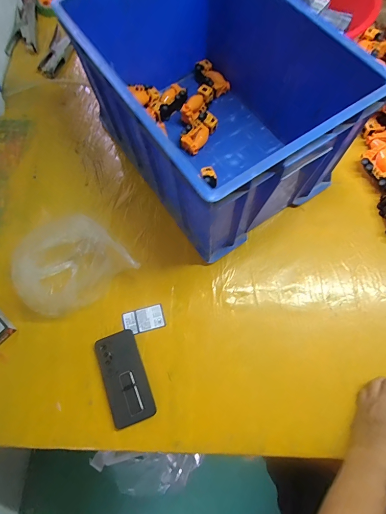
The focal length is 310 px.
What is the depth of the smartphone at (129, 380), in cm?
57.7
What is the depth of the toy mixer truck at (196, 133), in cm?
74.0
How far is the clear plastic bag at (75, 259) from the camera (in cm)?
59.0
